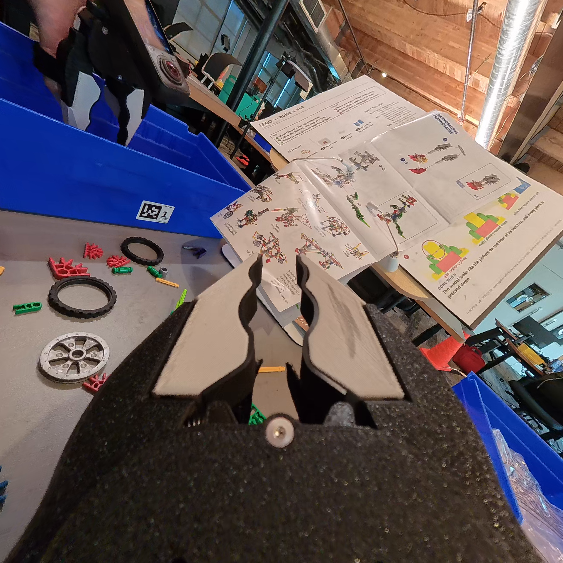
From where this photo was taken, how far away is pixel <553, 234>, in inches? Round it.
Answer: 13
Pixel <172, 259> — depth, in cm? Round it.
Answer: 31
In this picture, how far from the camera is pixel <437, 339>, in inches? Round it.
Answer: 149
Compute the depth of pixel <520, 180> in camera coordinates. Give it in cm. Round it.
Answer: 36
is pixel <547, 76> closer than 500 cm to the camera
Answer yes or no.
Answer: Yes
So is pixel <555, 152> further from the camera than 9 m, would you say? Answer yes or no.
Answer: No
